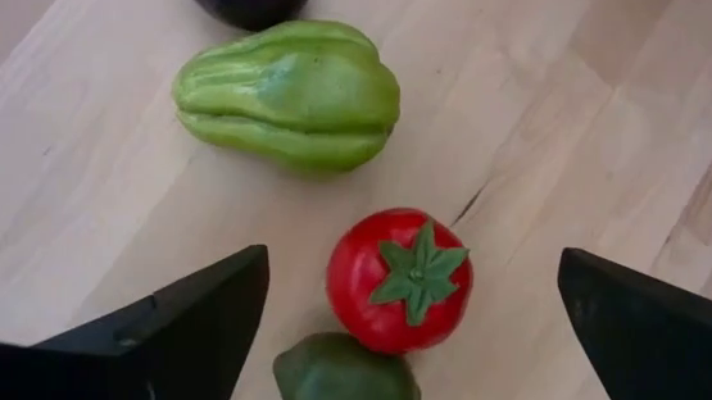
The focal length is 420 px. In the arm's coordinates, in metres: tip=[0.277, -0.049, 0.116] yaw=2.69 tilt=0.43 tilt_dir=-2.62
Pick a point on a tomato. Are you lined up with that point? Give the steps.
Tomato: pixel (398, 280)
Spot straight below the gripper: (339, 236)
Gap right in the image ≈ 0.020 m
Gap up in the image ≈ -0.017 m
Image right, in the arm's axes = (cos(yaw), sin(yaw)) = (cos(2.69), sin(2.69)) = (-0.900, 0.436)
Image up, in the arm's axes = (-sin(yaw), cos(yaw)) = (-0.436, -0.900)
Move = gap right * image right + gap up * image up = 0.020 * (-0.900, 0.436) + (-0.017) * (-0.436, -0.900) = (-0.011, 0.024) m
Goal = tip + move = (0.277, -0.049) + (-0.011, 0.024) = (0.266, -0.025) m
Length of the move = sqrt((-0.011)^2 + 0.024^2) = 0.026 m
Lined up (within 0.02 m)? 0.026 >= 0.02, so no
